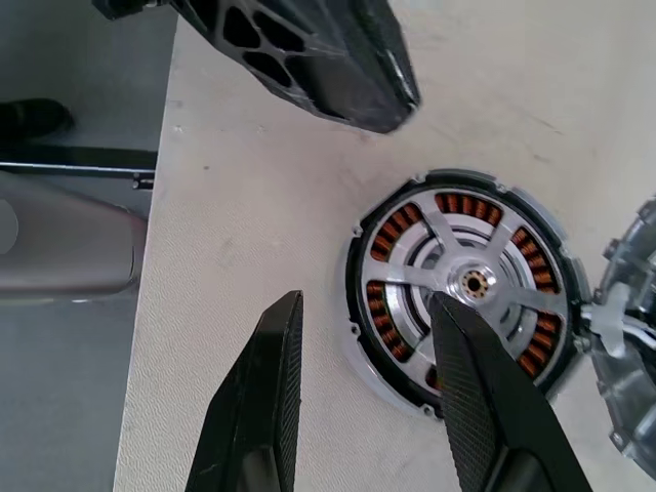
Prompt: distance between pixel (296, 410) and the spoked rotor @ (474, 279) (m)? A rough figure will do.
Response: 0.08 m

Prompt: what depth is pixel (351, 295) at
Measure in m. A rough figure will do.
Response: 0.14 m

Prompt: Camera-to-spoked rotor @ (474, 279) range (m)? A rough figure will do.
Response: 0.14 m

